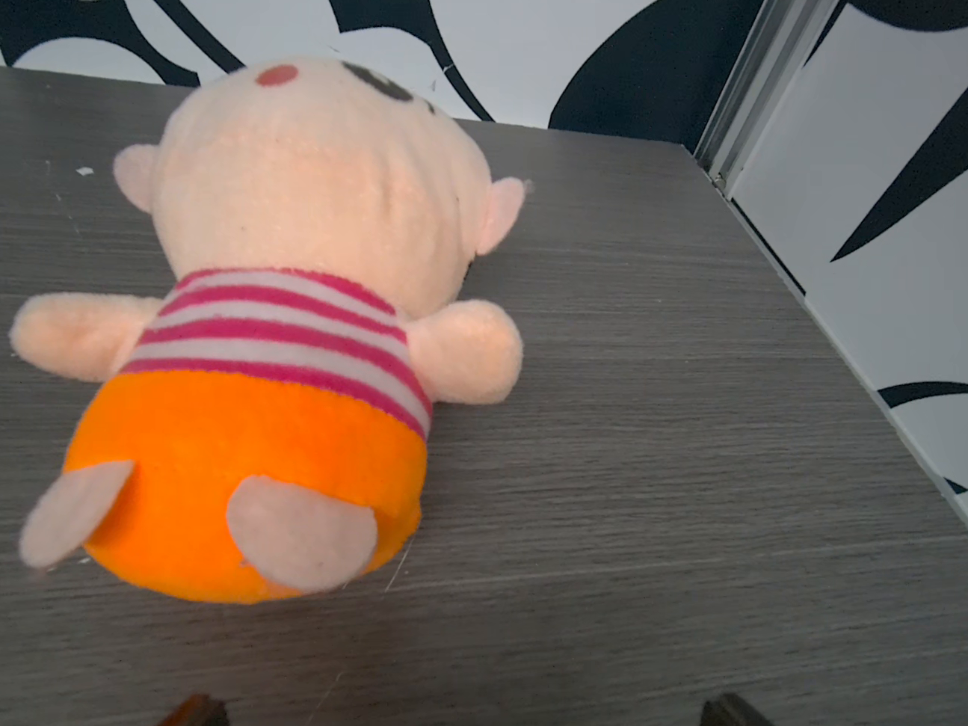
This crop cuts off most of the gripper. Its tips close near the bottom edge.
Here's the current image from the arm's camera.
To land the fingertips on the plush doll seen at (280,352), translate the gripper 0.049 meters left, 0.049 meters up and 0.055 meters forward.
